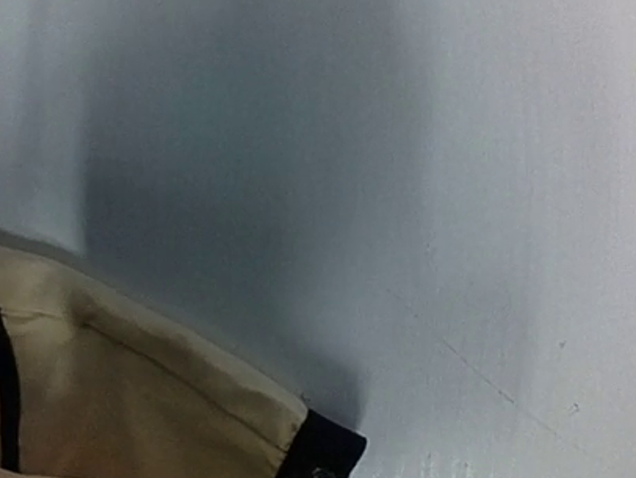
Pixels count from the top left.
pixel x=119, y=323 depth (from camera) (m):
0.11
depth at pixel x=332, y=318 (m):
0.12
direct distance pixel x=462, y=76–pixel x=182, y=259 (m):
0.08
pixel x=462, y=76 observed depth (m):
0.12
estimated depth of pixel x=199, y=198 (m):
0.12
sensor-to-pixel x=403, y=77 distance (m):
0.12
